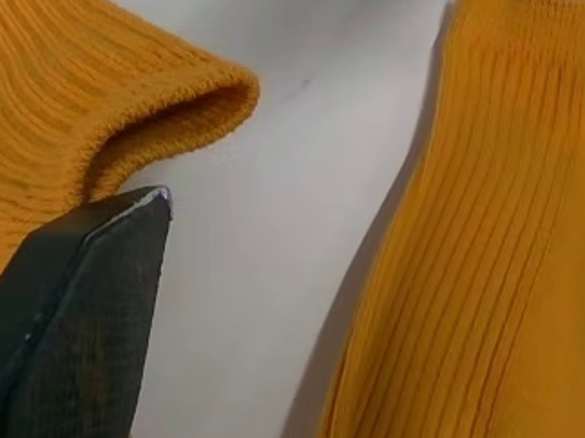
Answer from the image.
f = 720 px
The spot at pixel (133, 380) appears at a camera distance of 89 mm.
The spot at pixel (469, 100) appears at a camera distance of 180 mm.
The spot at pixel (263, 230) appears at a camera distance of 160 mm.
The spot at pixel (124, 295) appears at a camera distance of 85 mm.
